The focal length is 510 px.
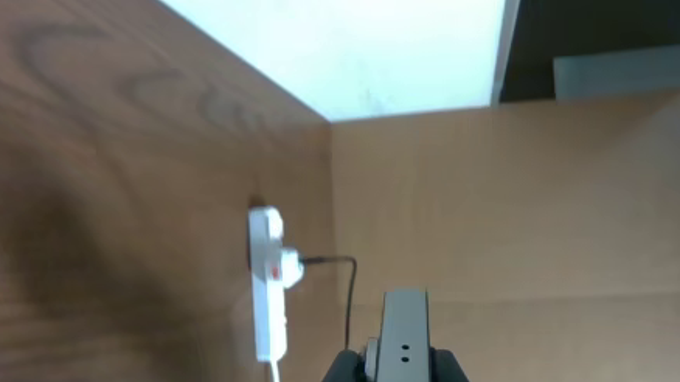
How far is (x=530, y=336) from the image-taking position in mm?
990

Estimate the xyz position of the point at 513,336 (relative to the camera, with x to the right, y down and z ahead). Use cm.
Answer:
(35.7, 29.9, 100.1)

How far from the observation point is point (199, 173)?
0.60 m

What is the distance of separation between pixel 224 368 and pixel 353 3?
0.45 metres

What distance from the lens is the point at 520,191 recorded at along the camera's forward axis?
1.02 m

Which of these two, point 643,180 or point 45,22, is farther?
point 643,180

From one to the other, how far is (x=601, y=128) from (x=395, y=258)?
50.7cm

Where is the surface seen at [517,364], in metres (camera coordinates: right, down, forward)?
(0.364, 0.355, 0.992)

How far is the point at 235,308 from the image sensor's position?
0.65 metres

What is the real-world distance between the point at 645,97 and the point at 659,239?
287 mm

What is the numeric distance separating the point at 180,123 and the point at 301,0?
0.18 metres

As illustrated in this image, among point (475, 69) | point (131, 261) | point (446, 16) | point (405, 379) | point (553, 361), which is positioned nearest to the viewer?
point (405, 379)

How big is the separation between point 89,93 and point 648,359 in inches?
40.39

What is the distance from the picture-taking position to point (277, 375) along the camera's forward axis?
2.425 feet

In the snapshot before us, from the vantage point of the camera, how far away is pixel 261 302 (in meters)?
0.70

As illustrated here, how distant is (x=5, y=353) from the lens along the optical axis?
344mm

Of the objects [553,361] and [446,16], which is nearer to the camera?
[446,16]

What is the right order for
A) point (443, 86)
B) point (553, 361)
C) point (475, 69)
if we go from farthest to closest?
point (553, 361) → point (443, 86) → point (475, 69)

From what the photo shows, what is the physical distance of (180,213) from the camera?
55.2 centimetres

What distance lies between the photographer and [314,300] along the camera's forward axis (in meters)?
0.95

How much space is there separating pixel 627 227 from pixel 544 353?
0.30 meters

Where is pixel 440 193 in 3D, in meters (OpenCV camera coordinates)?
(0.217, 0.005, 1.069)

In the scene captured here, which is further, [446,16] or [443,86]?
[443,86]
